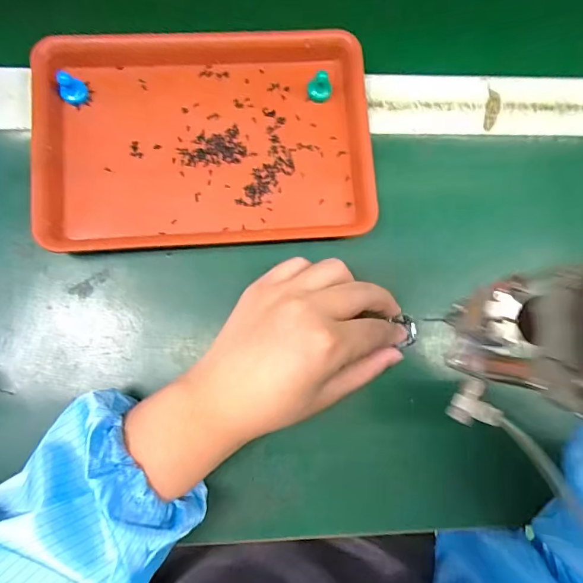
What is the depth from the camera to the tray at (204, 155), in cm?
31.8
